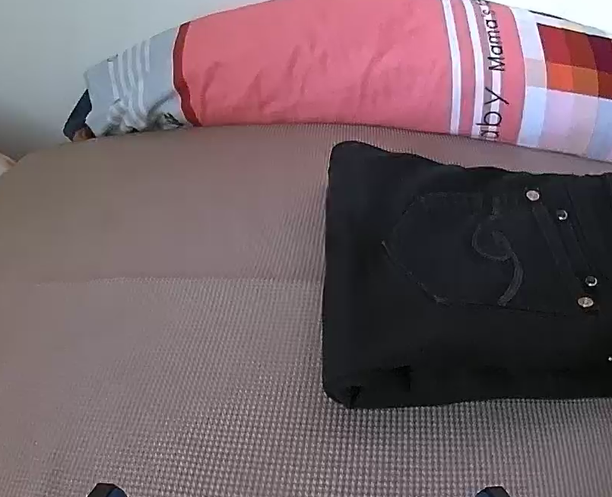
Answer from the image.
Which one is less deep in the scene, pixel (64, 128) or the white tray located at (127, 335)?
not in the image
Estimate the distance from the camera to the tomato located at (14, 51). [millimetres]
not in this picture
